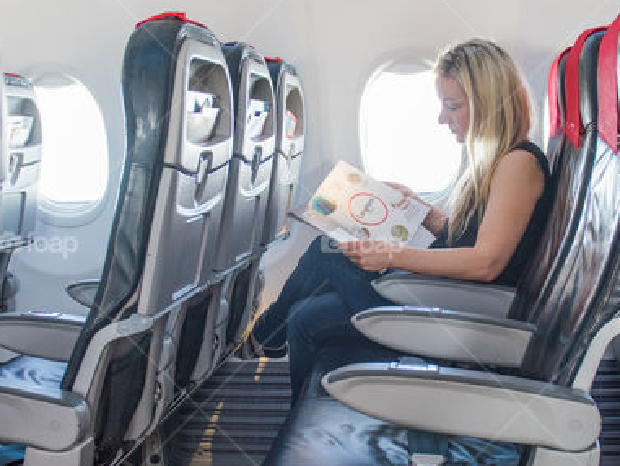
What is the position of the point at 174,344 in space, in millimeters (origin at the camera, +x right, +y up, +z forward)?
(-410, -342, 2738)

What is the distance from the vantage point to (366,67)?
5186 mm

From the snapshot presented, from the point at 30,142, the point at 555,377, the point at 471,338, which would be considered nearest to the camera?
the point at 555,377

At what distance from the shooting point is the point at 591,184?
2384 mm

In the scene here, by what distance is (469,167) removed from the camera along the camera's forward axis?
357cm

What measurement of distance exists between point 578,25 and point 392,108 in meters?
1.11

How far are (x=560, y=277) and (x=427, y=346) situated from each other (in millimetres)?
419

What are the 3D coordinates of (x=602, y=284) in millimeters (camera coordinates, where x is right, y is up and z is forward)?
(612, -108, 1862)

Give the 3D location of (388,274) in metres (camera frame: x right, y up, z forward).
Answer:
(0.29, -0.15, 3.26)

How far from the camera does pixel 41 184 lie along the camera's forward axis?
5.75 meters

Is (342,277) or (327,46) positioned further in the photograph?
(327,46)

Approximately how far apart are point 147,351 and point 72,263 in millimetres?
3529

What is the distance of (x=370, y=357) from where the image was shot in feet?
9.80

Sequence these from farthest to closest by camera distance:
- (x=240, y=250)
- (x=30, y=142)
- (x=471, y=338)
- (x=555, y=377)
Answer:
(x=30, y=142)
(x=240, y=250)
(x=471, y=338)
(x=555, y=377)

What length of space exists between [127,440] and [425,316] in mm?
923

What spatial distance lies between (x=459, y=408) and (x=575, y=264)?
74cm

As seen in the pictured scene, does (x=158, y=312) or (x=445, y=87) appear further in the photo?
(x=445, y=87)

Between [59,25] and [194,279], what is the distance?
3452 millimetres

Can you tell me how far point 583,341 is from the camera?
1.89 m

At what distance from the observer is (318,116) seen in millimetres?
5276

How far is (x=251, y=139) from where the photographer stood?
10.1ft

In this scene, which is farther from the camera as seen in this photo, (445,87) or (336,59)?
(336,59)

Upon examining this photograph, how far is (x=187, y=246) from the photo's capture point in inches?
95.5
